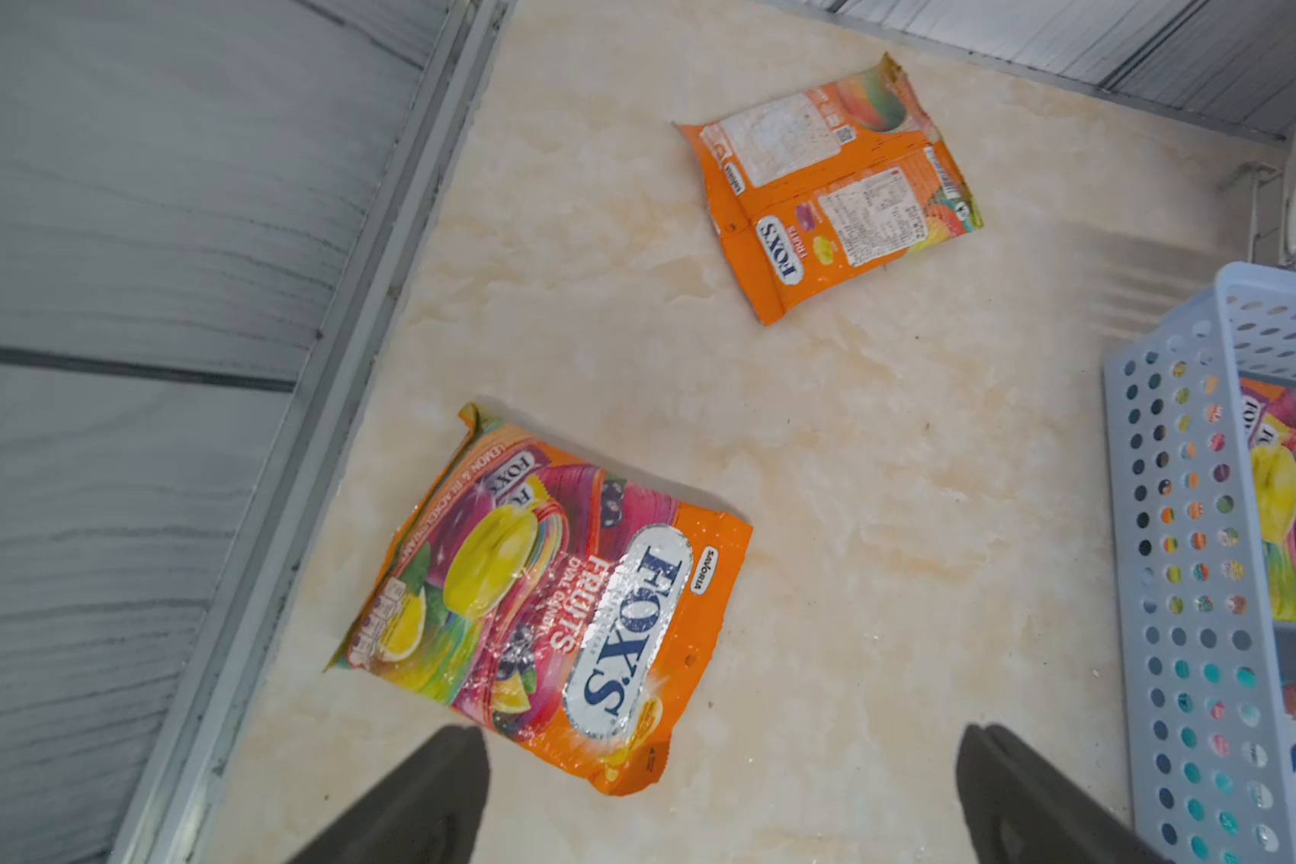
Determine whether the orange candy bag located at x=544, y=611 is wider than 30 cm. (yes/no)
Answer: No
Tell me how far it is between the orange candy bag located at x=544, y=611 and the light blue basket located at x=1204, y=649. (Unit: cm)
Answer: 31.0
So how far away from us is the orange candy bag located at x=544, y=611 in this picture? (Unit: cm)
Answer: 24.0
